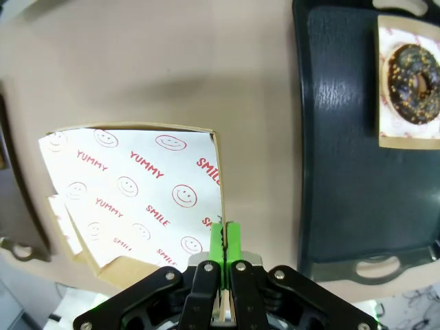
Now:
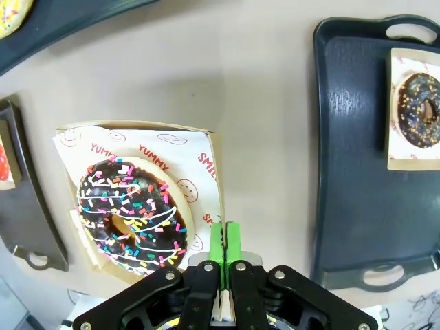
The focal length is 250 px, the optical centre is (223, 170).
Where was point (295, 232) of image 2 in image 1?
[279, 218]
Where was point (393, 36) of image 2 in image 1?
[380, 6]
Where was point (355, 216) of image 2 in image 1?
[345, 201]
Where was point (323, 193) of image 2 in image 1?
[308, 175]
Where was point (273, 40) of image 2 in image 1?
[250, 11]
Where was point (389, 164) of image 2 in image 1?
[381, 141]
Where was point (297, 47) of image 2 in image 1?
[276, 18]
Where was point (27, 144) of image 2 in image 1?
[8, 130]
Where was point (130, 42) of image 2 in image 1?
[105, 20]
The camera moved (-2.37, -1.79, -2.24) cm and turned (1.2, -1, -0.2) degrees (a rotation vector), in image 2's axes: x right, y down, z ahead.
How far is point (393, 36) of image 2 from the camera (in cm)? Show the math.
Match in image 1: (380, 6)
Lens distortion: too large to triangulate
Estimated depth ≈ 22.4 cm
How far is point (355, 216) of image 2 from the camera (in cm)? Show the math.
Match in image 1: (345, 201)
Lens distortion: too large to triangulate
Estimated depth ≈ 31.8 cm
